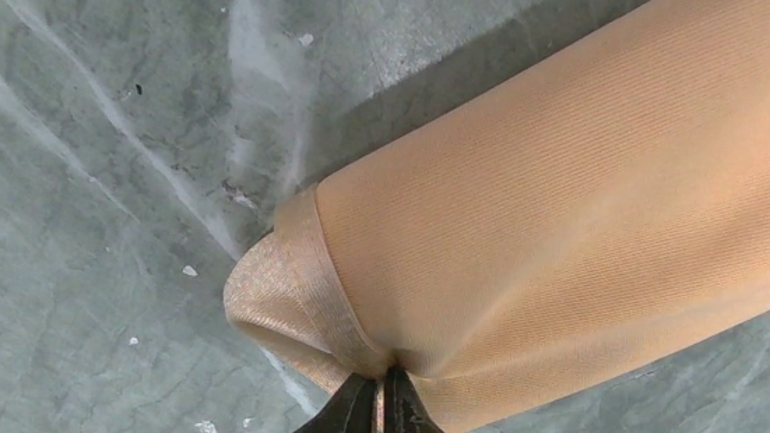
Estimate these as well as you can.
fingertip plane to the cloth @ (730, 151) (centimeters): 0.9
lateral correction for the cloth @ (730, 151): right
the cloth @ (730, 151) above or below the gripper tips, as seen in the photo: above
